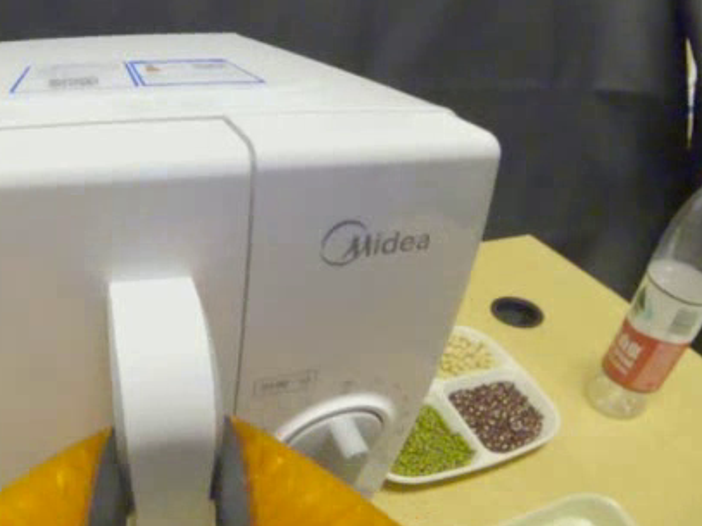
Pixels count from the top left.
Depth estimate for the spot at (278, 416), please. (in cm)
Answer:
Approximately 16.5 centimetres
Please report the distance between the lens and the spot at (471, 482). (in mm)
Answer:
Approximately 343 millimetres
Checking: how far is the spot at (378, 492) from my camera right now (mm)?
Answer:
Approximately 326 millimetres
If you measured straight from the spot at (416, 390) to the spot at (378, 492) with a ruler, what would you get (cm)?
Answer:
Approximately 17.8 centimetres
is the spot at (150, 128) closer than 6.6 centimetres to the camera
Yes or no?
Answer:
No
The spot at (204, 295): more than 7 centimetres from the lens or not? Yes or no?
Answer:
Yes
